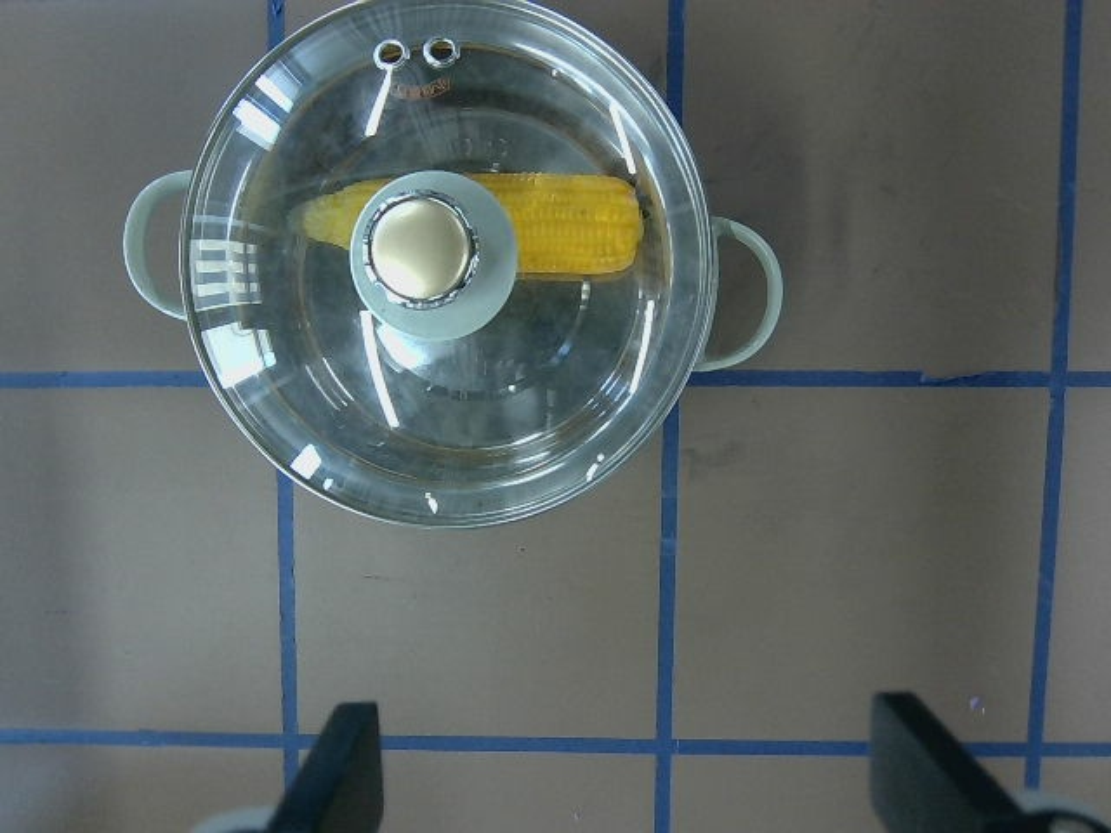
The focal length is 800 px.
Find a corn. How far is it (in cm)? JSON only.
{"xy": [577, 221], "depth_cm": 39.6}
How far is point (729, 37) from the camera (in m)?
0.479
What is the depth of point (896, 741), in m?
0.133
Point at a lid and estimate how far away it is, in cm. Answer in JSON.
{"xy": [448, 259], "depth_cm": 30.4}
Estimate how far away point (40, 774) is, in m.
0.537
